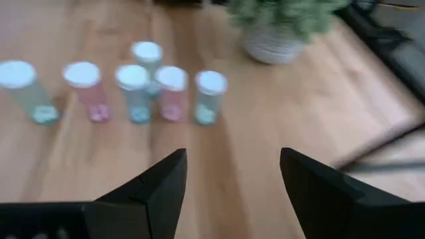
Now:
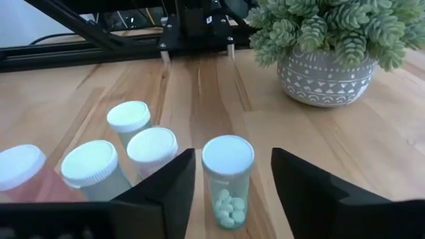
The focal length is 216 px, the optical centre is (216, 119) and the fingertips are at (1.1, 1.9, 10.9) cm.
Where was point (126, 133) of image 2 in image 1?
[145, 62]
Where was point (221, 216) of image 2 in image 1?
[200, 117]
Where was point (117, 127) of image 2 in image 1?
[140, 58]
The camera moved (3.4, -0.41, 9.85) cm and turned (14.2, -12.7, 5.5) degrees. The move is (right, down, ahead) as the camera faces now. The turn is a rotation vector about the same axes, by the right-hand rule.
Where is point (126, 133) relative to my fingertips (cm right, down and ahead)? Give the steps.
In image 1: (145, 62)
Lens distortion: small
Without the rotation = (145, 62) rotated by (-14.2, 12.7, -5.5) degrees = (194, 123)
Disparity in x = 194 − 126 = 68 px
Pixels from centre = 194 − 216 = -22 px
Depth = (focal length × move right − pixels from centre × move ahead) / disparity = (216 × 3.4 − (-22) × 9.85) / 68 = (734.4 − (-216.7)) / 68 = 951.1 / 68 = 14.0 cm
Right of the camera = (x − centre x) × depth / focal length = (126 − 216) × 14.0 / 216 = -5.8 cm
Down from the camera = (y − centre y) × depth / focal length = (133 − 119) × 14.0 / 216 = 0.9 cm
Offset = (right, down, depth) − fingertips = (-5.8, 0.9, 14.0) − (1.1, 1.9, 10.9) = (-6.9, -1.0, 3.1) cm
If I closed now, would that point be between the fingertips? no
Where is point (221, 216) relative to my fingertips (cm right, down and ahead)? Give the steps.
In image 1: (200, 117)
Lens distortion: small
Without the rotation = (200, 117) rotated by (-14.2, 12.7, -5.5) degrees = (251, 171)
Disparity in y = 171 − 216 = -45 px
Pixels from centre = 171 − 119 = 52 px
Depth = (focal length × move down − pixels from centre × move ahead) / disparity = (216 × (-0.41) − 52 × 9.85) / (-45) = (-88.56 − 512.2) / (-45) = -600.76 / (-45) = 13.4 cm
Right of the camera = (x − centre x) × depth / focal length = (221 − 216) × 13.4 / 216 = 0.3 cm
Down from the camera = (y − centre y) × depth / focal length = (216 − 119) × 13.4 / 216 = 6.0 cm
Offset = (right, down, depth) − fingertips = (0.3, 6.0, 13.4) − (1.1, 1.9, 10.9) = (-0.8, 4.1, 2.5) cm
If I closed now, would that point be between the fingertips? no
